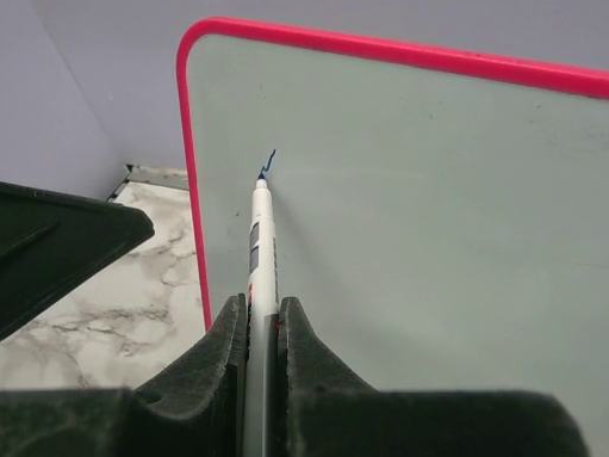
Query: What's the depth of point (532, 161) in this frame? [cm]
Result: Its depth is about 13.6 cm.
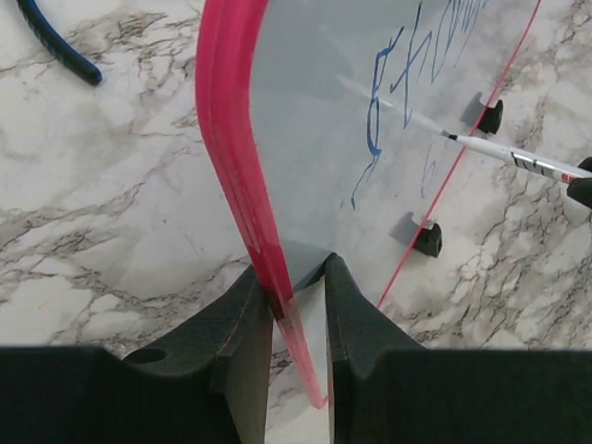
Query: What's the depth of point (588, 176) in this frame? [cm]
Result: Its depth is about 24.8 cm.
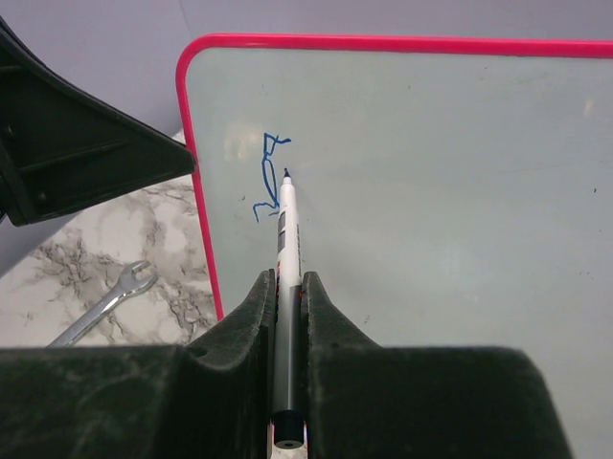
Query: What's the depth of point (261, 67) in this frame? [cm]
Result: Its depth is about 17.8 cm.
